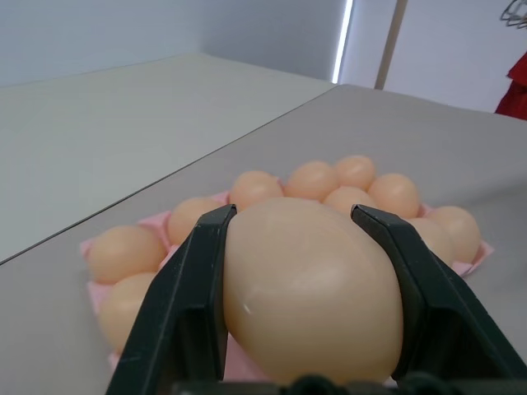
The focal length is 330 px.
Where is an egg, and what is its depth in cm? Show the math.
Pixel: (125, 251)
Edge pixels: (88, 263), (160, 240)
Span in the image = sqrt((160 - 88)**2 + (263 - 240)**2) = 76 px
Physical span ~ 3.7 cm
Depth = focal length * physical span / span in the image = 330 * 3.7 / 76 = 16.1 cm
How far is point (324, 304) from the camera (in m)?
0.07
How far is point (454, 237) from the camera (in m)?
0.20
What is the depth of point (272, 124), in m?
0.44
